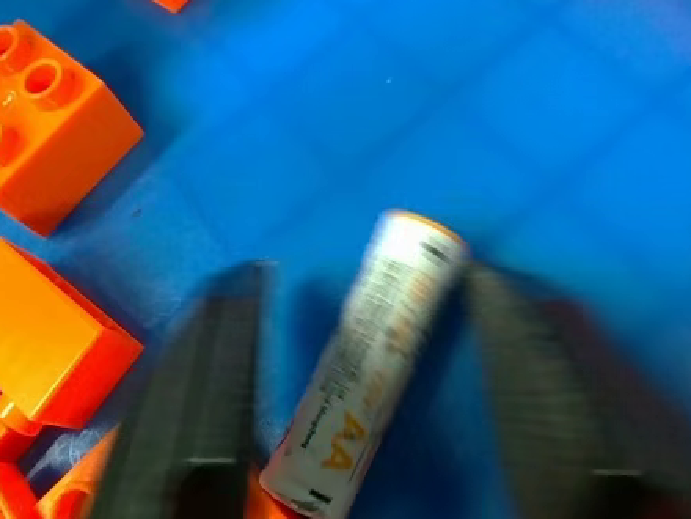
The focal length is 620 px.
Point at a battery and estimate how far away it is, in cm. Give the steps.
Position in the image: (415, 258)
Edges: (297, 509), (432, 222)
Span in pixels = √((432 - 297)² + (509 - 222)²) = 317 px
Real span ≈ 5.0 cm
Distance = focal length · real span / span in pixels = 620 · 5.0 / 317 = 9.8 cm
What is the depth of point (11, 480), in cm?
10.2
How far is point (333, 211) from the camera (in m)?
0.115
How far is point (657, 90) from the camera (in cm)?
11.1
